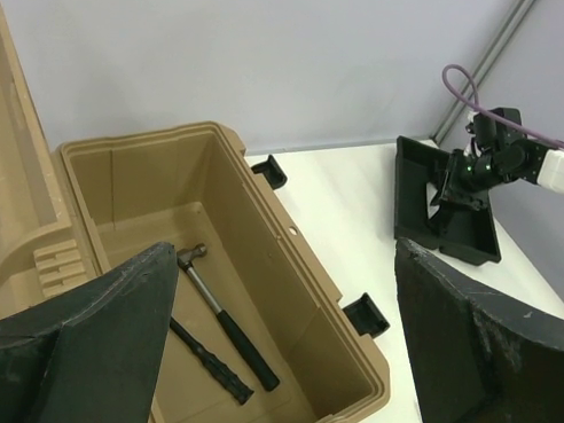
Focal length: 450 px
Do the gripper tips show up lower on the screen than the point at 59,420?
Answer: no
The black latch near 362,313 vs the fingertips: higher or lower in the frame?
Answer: lower
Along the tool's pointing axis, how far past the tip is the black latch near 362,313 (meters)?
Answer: 0.162 meters
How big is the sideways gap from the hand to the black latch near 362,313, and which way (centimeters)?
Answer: 9.8 centimeters to the right
